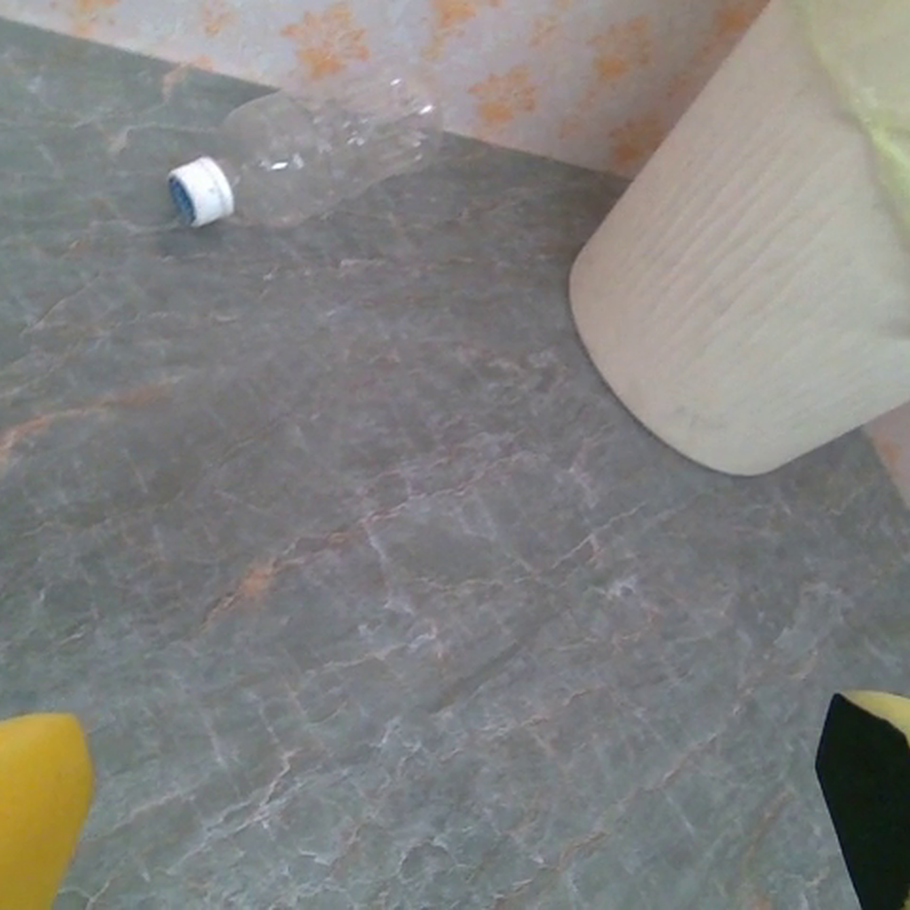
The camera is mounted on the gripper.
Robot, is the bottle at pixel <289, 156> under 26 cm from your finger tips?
No.
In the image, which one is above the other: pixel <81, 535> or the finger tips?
Pixel <81, 535>.
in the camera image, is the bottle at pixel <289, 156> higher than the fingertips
Yes.
